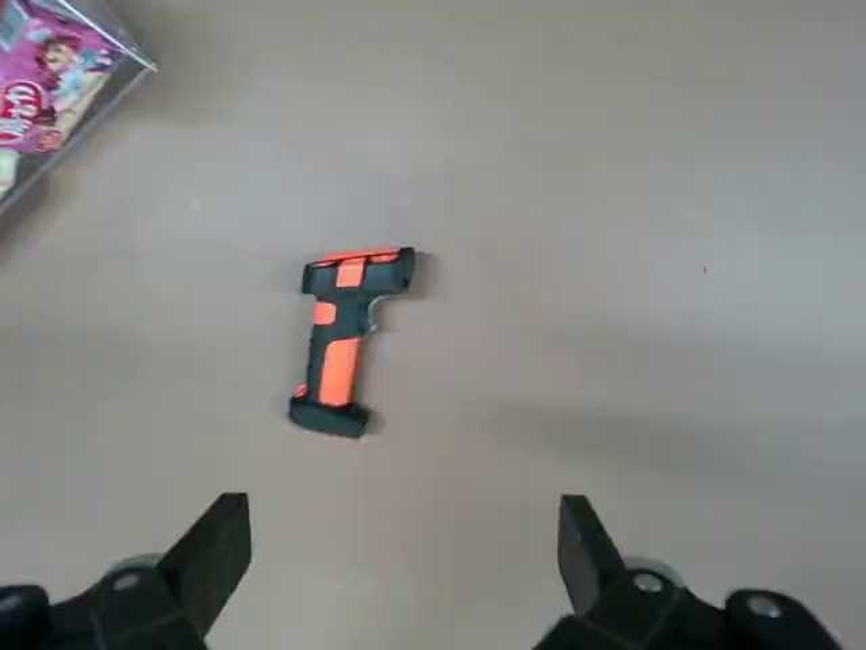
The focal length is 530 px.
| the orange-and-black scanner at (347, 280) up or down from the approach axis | up |
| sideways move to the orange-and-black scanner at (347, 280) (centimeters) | left: 7 |
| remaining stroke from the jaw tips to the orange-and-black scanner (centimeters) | 31 |
